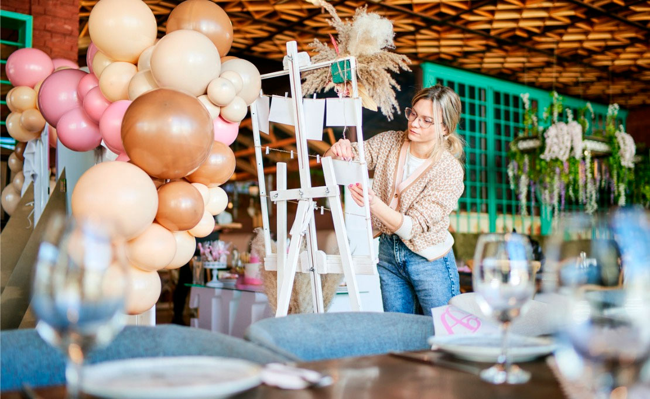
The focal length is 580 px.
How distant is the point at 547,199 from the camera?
6852mm

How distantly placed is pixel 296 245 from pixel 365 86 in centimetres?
74

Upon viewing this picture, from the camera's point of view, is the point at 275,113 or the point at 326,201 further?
the point at 326,201

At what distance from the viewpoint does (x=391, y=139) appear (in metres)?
2.40

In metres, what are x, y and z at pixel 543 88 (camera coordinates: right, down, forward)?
(2.95, -1.50, 7.87)

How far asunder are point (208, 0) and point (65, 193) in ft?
4.42

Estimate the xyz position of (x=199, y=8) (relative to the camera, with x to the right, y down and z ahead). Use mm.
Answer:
(-528, -808, 2457)

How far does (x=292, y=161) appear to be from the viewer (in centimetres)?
866

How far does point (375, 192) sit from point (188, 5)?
1.13 meters

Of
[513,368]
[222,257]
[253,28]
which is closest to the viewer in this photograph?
[513,368]

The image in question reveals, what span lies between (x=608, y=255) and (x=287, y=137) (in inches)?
339

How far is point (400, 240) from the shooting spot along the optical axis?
2.23m

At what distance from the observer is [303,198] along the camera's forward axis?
228 cm

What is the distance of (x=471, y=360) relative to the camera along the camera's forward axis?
937 mm

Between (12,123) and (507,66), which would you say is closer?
(12,123)

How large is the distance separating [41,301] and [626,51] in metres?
7.18

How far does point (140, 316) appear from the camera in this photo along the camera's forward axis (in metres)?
2.48

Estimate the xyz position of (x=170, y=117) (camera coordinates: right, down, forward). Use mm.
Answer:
(-503, -267, 1891)

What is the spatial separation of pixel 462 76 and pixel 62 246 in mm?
6850

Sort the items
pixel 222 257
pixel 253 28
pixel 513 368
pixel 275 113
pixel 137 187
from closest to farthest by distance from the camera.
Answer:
pixel 513 368, pixel 137 187, pixel 275 113, pixel 222 257, pixel 253 28

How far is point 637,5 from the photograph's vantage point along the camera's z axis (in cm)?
525

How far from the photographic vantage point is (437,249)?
2.21 metres

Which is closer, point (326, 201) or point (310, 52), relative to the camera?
point (310, 52)
